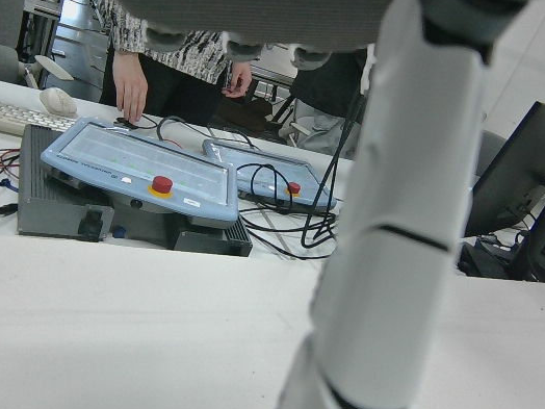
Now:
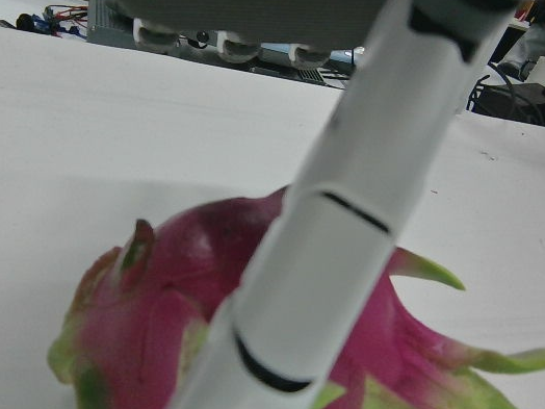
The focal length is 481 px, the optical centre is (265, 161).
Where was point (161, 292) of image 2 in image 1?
out of view
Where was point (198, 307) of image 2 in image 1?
out of view
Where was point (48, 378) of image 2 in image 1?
out of view
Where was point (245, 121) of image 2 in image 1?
[177, 323]
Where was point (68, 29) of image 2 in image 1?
out of view
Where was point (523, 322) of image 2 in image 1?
out of view
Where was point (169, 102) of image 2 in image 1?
[104, 311]
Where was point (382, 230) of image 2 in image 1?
on the gripper
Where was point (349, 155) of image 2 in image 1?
moved
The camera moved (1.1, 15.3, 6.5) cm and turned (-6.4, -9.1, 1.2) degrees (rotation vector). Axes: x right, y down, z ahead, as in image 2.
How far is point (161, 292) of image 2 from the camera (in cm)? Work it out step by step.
Match in image 1: out of view, so can't triangulate
Estimated depth: about 15.4 cm
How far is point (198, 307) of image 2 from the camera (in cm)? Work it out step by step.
Match in image 1: out of view, so can't triangulate
Estimated depth: about 14.9 cm
